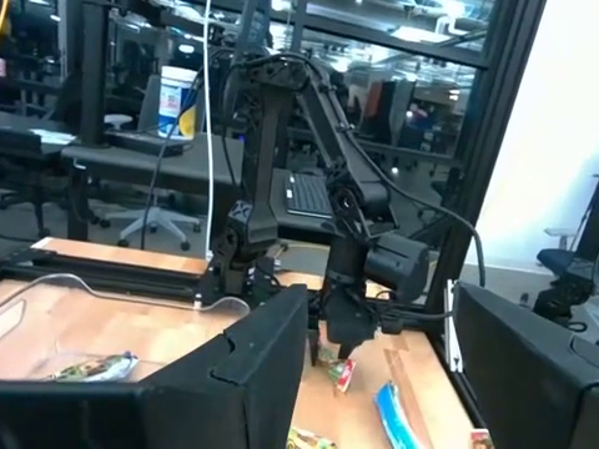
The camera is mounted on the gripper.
pixel <534, 157> to pixel <333, 212> depth separation: 260.2 cm
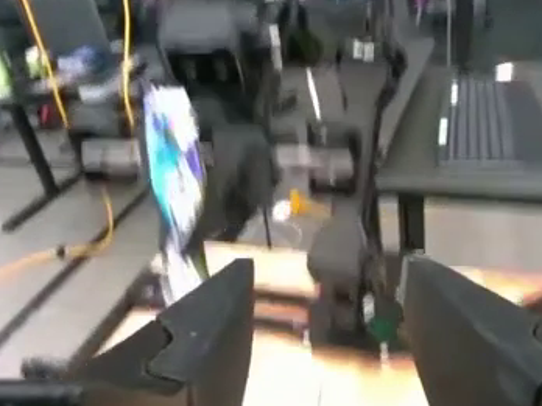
pixel <485, 36> to pixel <198, 364> depth separation: 354.4 cm
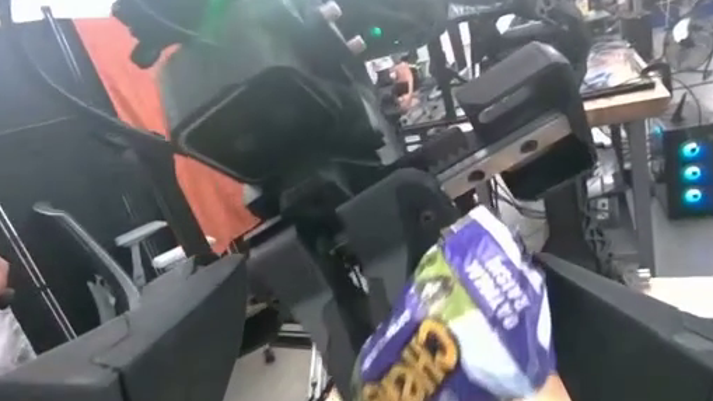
pixel <540, 157> to pixel <285, 129> depth separation: 2.8 cm
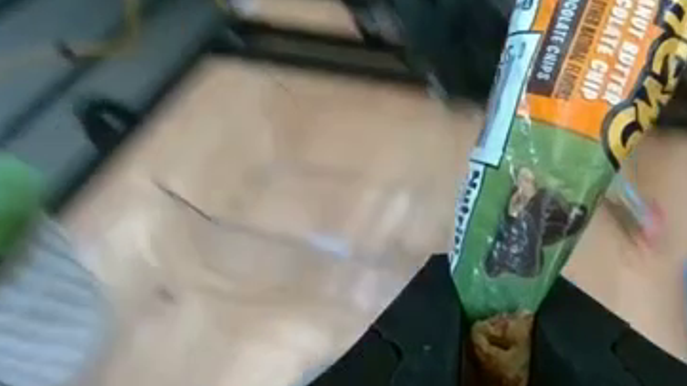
pixel <349, 153> to pixel <478, 373> depth separation: 59.1 cm
